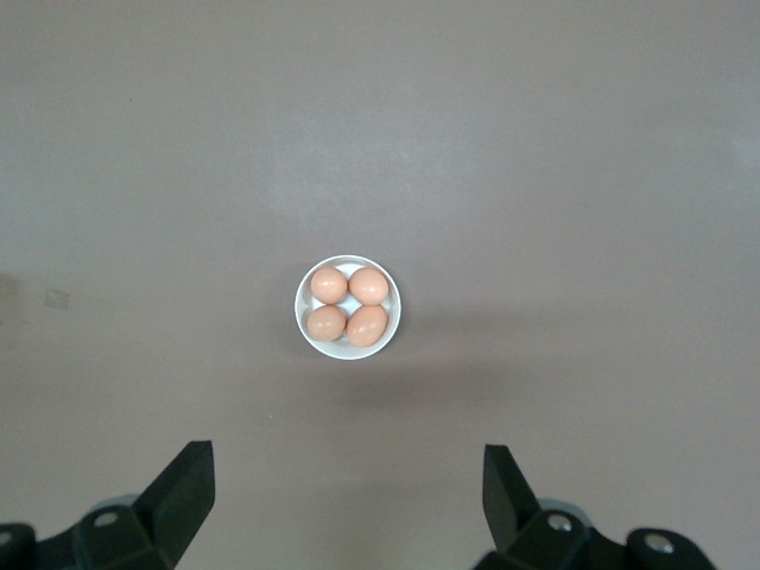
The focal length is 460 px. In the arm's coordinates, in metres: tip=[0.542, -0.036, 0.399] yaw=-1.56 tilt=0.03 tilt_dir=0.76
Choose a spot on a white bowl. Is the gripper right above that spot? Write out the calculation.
White bowl: pixel (339, 349)
Where the gripper would land: (377, 309)
Gap right in the image ≈ -0.046 m
Gap up in the image ≈ -0.049 m
Image right, in the arm's axes = (cos(yaw), sin(yaw)) = (cos(-1.56), sin(-1.56)) = (0.011, -1.000)
Image up, in the arm's axes = (-sin(yaw), cos(yaw)) = (1.000, 0.011)
Move = gap right * image right + gap up * image up = -0.046 * (0.011, -1.000) + (-0.049) * (1.000, 0.011) = (-0.050, 0.045) m
Goal = tip + move = (0.542, -0.036) + (-0.050, 0.045) = (0.492, 0.009) m
Length of the move = sqrt((-0.050)^2 + 0.045^2) = 0.067 m
Lined up (within 0.02 m)? 0.067 >= 0.02, so no
